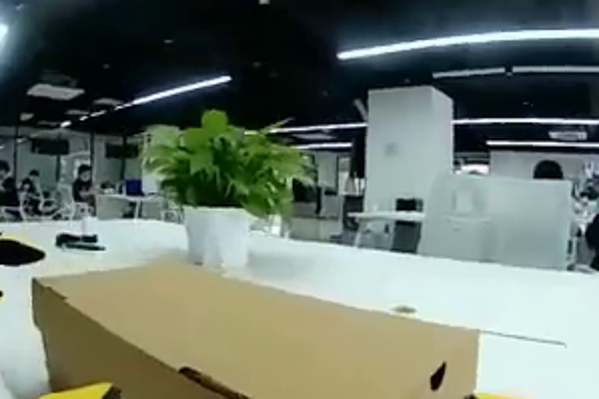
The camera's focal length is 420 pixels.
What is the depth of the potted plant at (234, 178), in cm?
91.3
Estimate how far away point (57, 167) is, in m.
5.49
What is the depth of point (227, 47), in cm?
436.2
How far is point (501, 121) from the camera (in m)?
5.04
